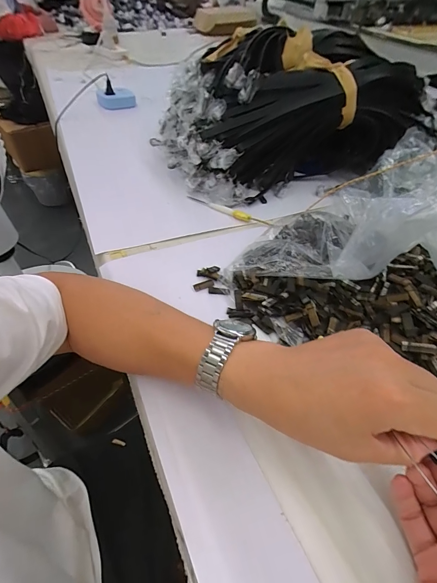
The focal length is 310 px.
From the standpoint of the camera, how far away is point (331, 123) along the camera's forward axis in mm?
556

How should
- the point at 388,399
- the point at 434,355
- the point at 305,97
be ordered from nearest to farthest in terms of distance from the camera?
1. the point at 388,399
2. the point at 434,355
3. the point at 305,97

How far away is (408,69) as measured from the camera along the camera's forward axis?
0.55 m

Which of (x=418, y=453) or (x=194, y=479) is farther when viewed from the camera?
(x=194, y=479)

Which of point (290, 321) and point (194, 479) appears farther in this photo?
point (290, 321)

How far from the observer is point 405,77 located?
540 millimetres

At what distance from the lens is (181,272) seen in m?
0.50

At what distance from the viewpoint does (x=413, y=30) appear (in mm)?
1175

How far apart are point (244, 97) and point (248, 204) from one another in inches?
7.06

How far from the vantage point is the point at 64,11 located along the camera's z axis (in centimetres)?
159.5

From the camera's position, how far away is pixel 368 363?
0.19 meters

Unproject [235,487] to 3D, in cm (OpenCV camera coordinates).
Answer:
(1.5, 16.8, 26.6)

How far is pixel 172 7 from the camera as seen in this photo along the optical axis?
150.9 cm

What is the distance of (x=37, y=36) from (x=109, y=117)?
3.332ft

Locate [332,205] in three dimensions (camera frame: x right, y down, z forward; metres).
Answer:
(0.209, -0.158, 0.570)

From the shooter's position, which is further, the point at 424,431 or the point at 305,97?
the point at 305,97

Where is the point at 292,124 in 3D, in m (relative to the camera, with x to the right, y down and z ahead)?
(0.128, -0.290, 0.539)

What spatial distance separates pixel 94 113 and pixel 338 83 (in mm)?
725

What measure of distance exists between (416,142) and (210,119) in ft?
1.11

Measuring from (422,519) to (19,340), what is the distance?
34.5cm

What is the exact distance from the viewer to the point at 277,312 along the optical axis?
38.5 centimetres

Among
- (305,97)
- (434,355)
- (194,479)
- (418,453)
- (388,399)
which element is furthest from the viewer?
(305,97)

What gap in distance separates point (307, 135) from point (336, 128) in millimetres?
58
